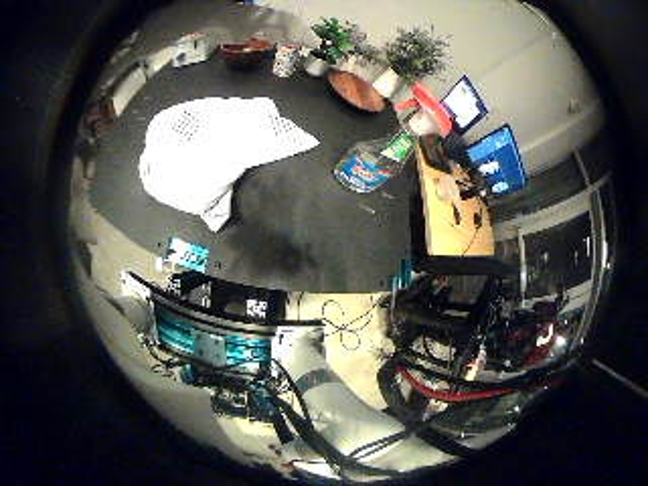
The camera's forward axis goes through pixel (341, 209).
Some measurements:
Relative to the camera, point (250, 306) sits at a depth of 30.3 cm.
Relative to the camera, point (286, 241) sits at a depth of 29.1 cm.
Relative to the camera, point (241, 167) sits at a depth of 26.4 cm.
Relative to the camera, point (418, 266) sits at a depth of 91.4 cm.
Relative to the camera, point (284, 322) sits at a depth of 30.9 cm.
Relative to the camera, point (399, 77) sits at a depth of 51.3 cm.
